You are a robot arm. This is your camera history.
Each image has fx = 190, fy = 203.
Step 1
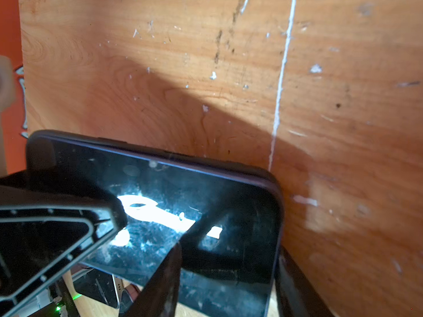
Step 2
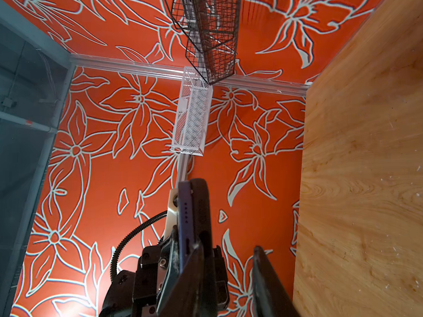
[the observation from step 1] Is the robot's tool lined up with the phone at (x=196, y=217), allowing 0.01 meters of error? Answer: no
